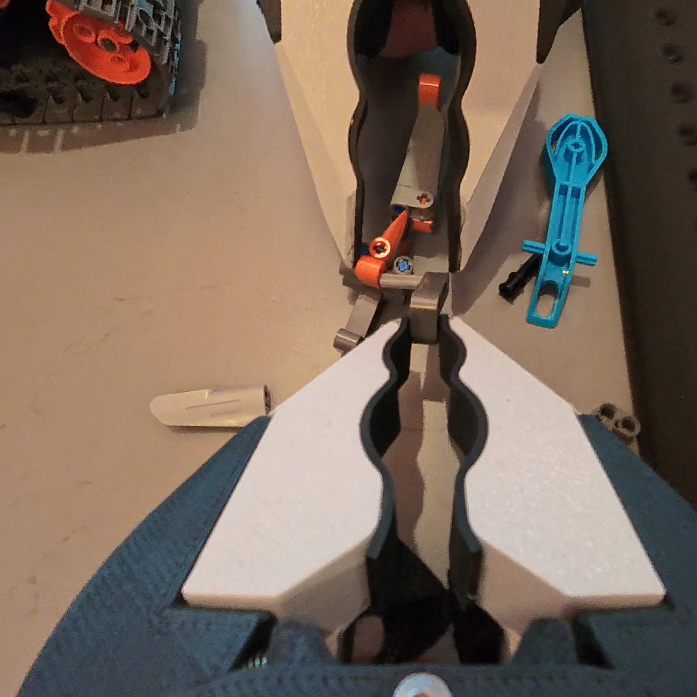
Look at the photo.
- viewer distance to the surface at (481, 74): 5.4 in
- the surface at (11, 684) depth estimate: 6.2 in
- the surface at (231, 501) camera distance: 3.1 in
- the surface at (267, 533) distance to camera: 2.9 in
